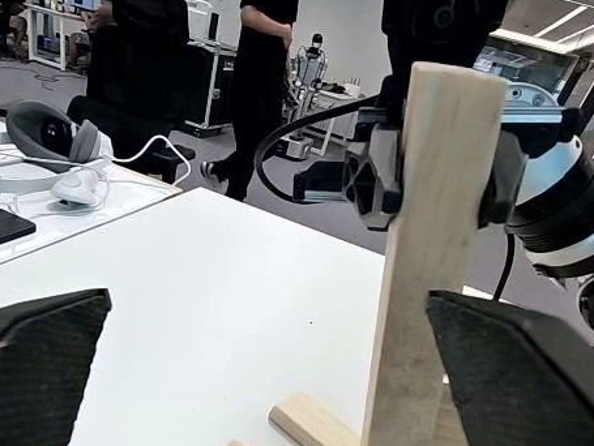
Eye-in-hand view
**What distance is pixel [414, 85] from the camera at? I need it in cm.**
11.6

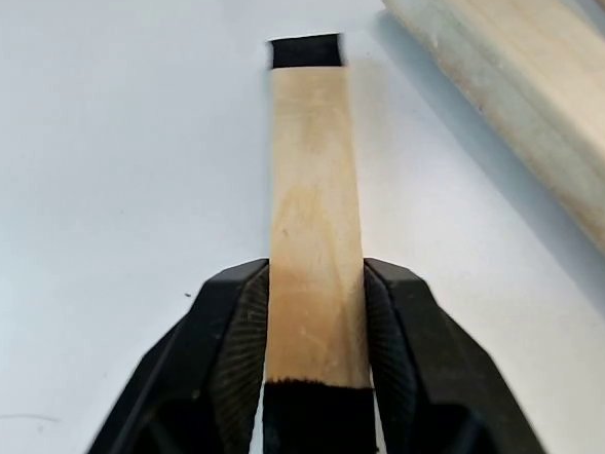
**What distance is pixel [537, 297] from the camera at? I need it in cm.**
9.5

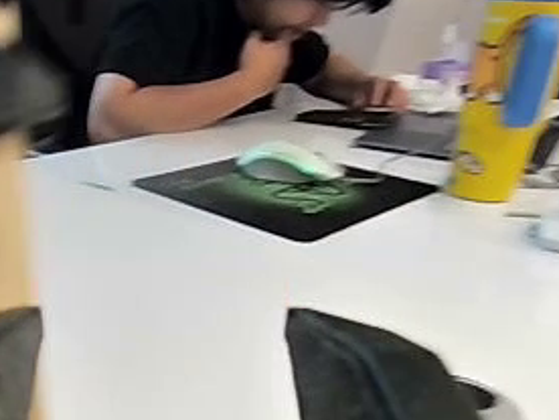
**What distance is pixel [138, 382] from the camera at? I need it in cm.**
32.0

